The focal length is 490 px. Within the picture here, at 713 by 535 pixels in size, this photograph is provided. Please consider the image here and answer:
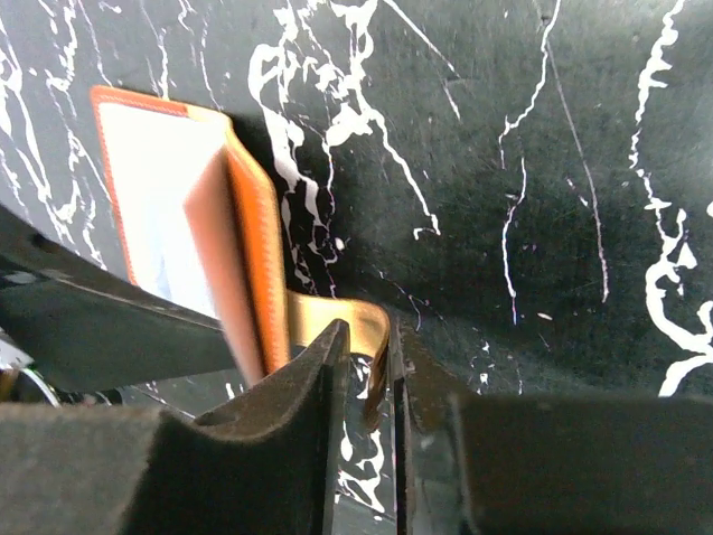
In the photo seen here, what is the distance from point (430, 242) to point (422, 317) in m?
0.031

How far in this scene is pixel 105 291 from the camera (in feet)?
0.547

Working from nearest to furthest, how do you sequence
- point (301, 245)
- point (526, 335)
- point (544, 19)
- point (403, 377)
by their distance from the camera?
point (403, 377)
point (544, 19)
point (526, 335)
point (301, 245)

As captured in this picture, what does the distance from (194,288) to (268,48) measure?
0.129 meters

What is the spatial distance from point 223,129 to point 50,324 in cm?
9.3

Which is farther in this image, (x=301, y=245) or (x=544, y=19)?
(x=301, y=245)

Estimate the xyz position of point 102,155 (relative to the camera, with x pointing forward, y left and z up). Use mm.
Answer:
(257, 129, 57)

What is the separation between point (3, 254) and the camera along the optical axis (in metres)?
0.151

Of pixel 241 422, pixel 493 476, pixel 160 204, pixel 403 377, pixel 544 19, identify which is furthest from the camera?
pixel 160 204

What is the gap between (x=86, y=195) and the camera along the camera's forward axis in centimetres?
28.3

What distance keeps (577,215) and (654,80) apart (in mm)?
38

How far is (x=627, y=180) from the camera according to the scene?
4.77 inches

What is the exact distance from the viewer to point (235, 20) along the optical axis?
174mm

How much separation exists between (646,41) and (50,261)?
0.593 feet

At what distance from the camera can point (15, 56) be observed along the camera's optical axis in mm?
267

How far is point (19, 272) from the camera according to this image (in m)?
0.154

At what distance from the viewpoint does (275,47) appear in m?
0.169

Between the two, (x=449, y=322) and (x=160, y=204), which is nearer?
(x=449, y=322)

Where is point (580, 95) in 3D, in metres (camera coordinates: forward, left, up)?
(0.120, -0.057, 0.044)

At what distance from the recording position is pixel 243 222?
150 mm

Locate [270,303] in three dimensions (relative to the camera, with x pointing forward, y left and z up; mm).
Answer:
(154, 27, -11)

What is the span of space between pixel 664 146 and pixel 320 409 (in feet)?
0.340

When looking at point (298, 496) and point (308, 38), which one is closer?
point (298, 496)
